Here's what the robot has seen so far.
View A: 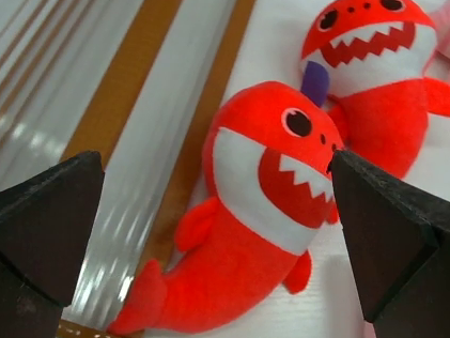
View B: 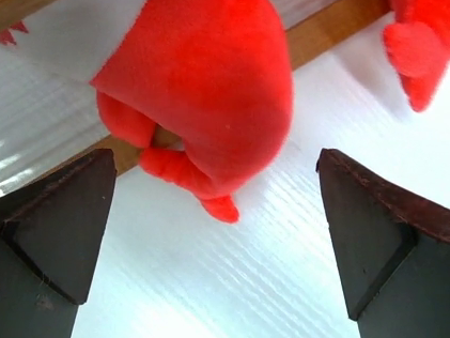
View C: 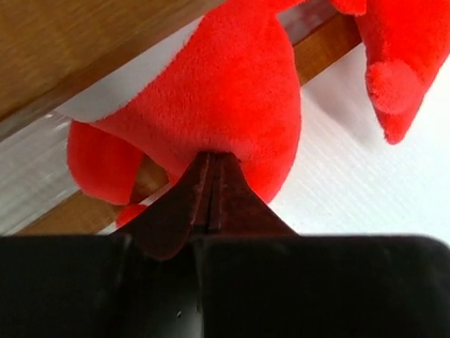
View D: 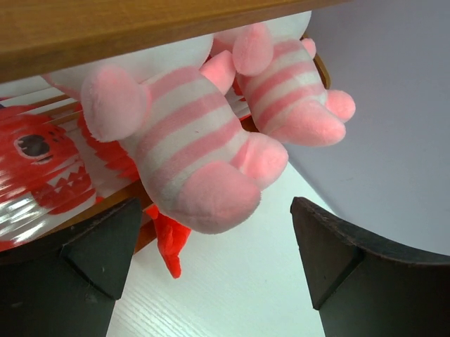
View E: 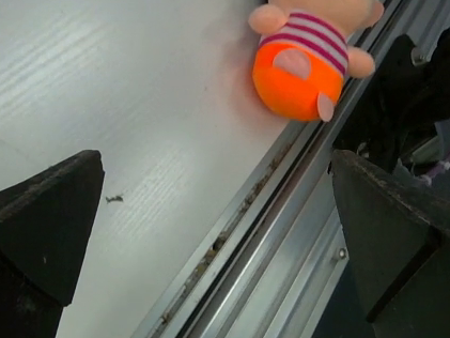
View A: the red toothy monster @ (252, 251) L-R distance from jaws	2 cm right
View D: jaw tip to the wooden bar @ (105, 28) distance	11 cm
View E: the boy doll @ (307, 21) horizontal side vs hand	right
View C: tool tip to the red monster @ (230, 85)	3 cm
